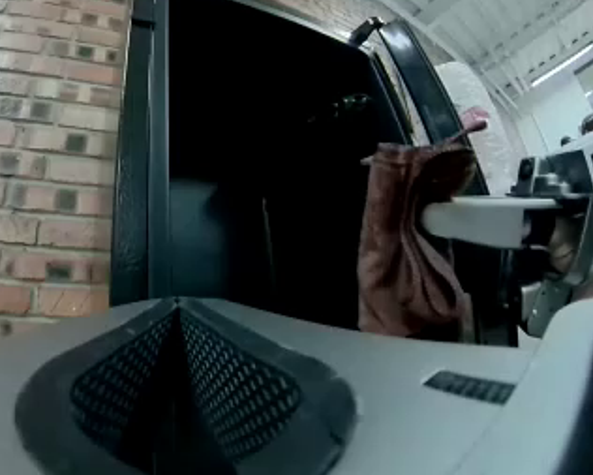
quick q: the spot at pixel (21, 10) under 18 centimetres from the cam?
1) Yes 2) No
2
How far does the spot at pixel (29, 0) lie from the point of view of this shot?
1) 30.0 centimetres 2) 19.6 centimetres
1
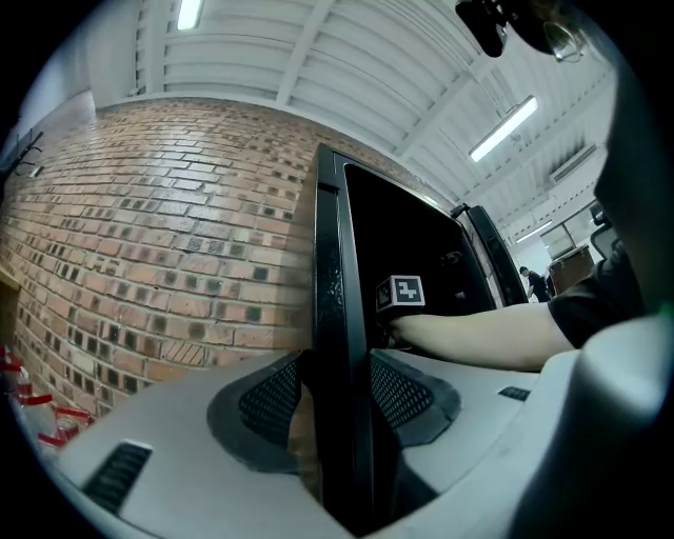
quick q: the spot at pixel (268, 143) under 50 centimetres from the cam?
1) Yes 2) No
2
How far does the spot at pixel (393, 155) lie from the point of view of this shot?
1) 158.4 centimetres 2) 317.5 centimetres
1
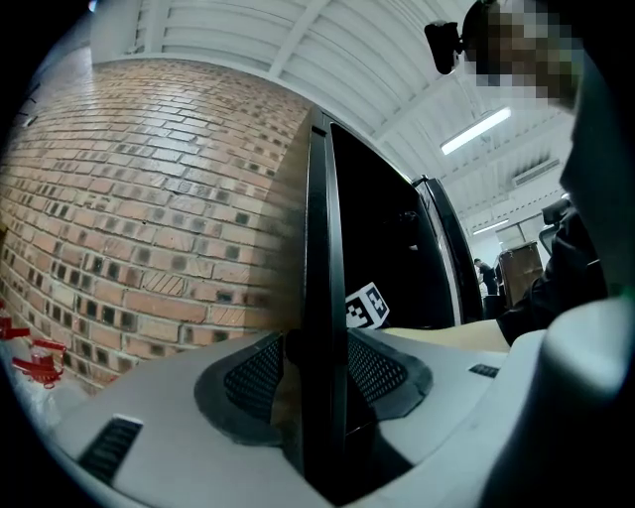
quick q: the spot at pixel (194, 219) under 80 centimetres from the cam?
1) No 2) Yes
2
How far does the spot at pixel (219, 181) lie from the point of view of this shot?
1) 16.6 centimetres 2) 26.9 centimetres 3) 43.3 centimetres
3
